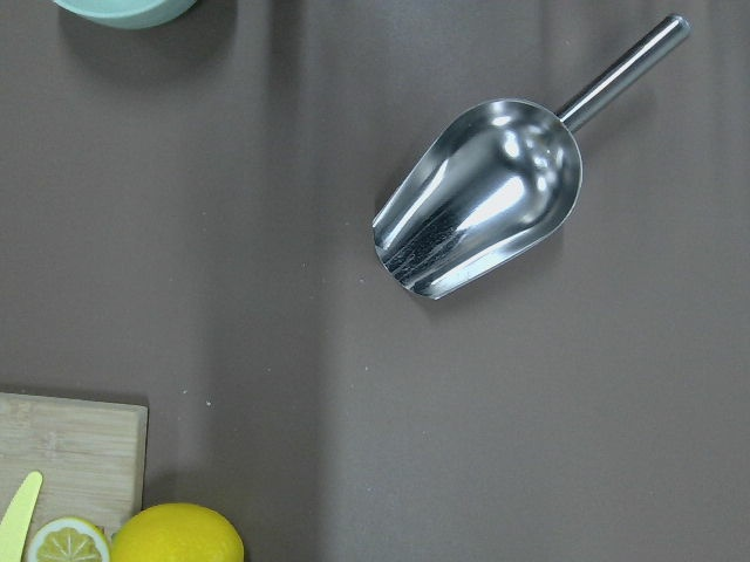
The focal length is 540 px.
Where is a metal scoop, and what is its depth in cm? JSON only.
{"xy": [479, 199], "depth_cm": 36.1}
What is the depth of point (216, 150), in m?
0.396
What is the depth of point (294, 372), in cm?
39.0
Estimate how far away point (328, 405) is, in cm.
38.9
